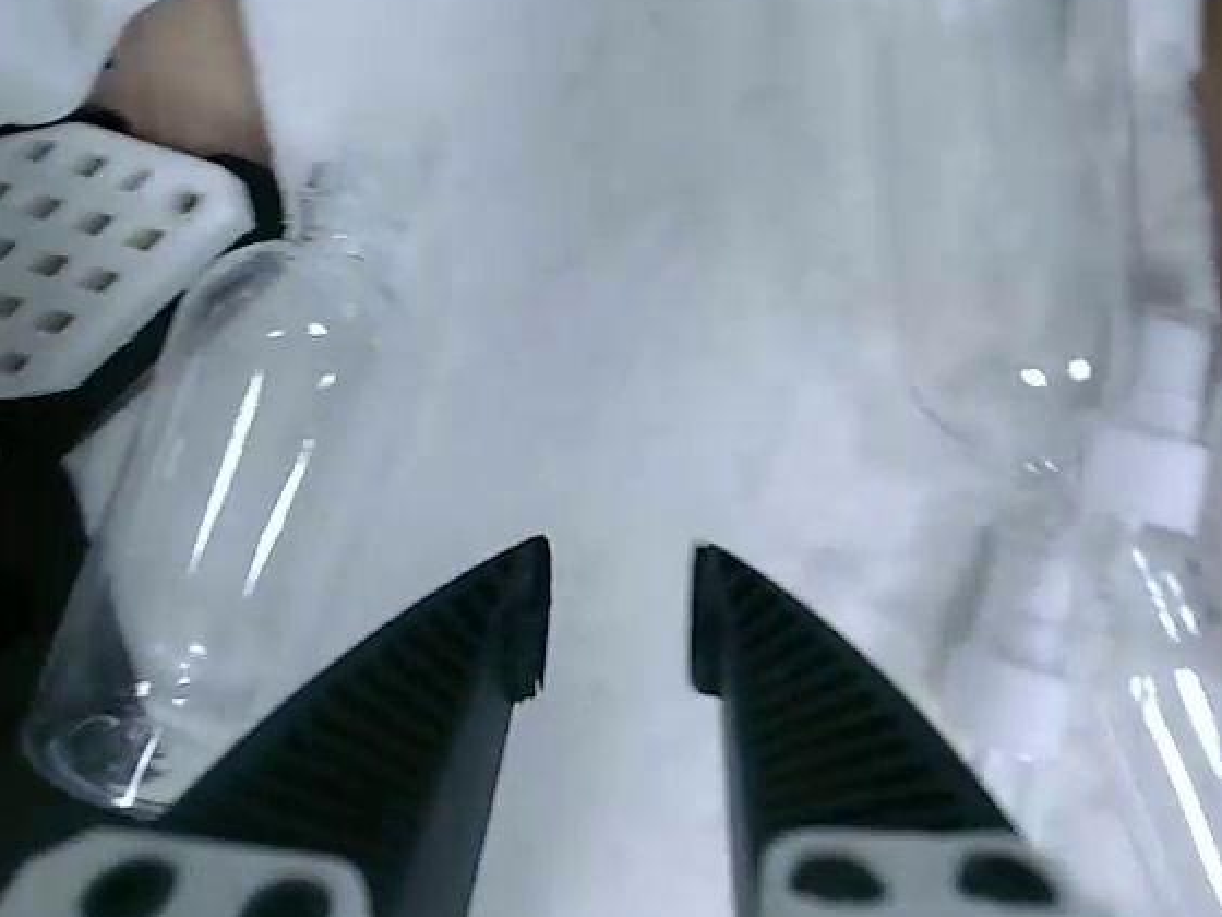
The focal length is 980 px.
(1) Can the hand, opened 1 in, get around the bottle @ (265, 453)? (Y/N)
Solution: N
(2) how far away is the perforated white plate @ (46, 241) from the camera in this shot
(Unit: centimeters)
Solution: approx. 19 cm
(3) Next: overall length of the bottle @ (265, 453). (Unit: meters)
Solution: approx. 0.14 m
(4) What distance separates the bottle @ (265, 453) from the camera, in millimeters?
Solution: approx. 199 mm
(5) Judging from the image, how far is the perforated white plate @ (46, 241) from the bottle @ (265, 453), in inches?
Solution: approx. 2 in
